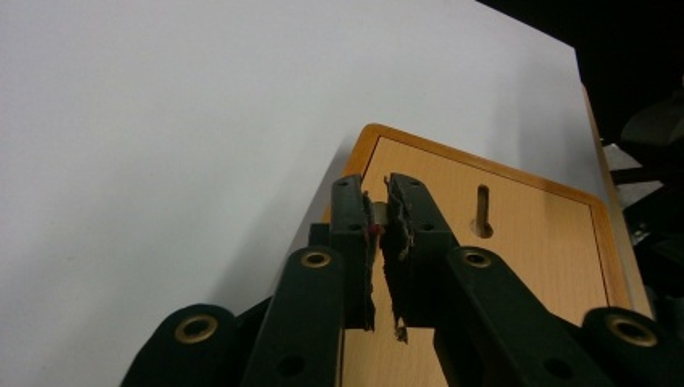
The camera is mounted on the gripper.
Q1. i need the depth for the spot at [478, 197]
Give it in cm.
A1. It's roughly 15 centimetres from the lens.

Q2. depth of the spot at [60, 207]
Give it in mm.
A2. Roughly 130 millimetres from the viewpoint.

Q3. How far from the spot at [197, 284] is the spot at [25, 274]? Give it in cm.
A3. Looks like 5 centimetres.

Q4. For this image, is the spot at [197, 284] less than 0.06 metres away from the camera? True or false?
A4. false

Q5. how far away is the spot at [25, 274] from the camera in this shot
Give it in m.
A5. The camera is 0.11 metres from the spot at [25, 274].

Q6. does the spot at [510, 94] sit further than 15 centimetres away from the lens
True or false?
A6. true

